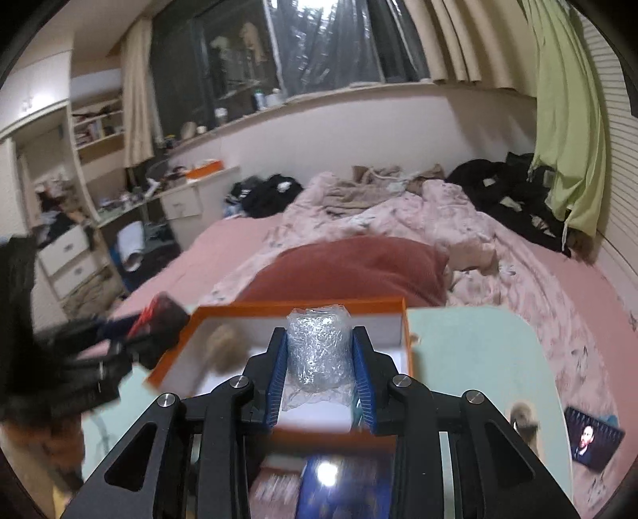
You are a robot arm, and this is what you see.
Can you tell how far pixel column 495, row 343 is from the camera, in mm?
227 mm

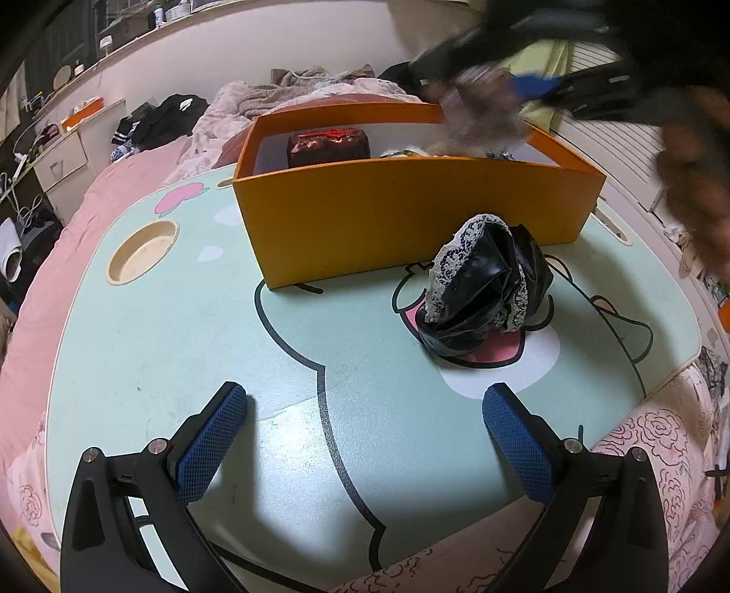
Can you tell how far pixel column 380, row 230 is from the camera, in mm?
150 mm

